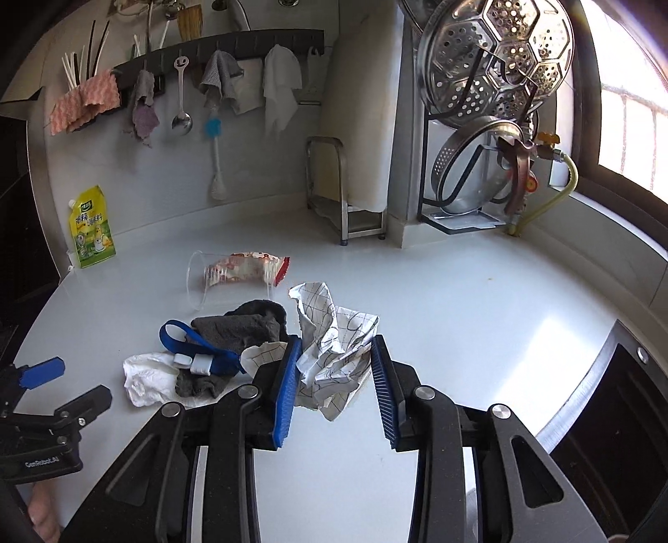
How far from the camera would you say point (256, 420) is, in centimeters?
6.7 cm

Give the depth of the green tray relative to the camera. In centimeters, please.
I don't see a green tray.

Which is further off, point (228, 249) or the crumpled checked paper?
point (228, 249)

